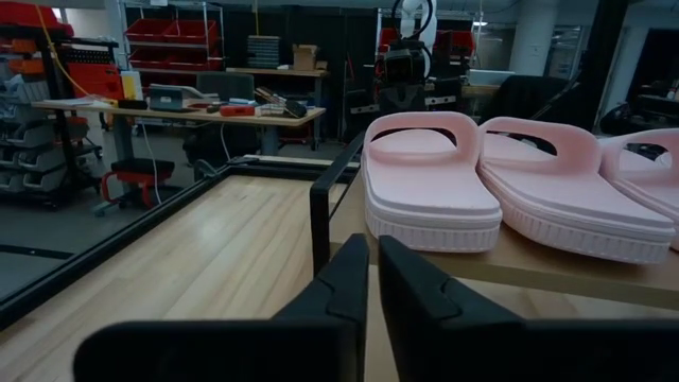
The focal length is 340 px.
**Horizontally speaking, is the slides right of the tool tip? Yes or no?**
yes

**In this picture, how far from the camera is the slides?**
9.6 inches

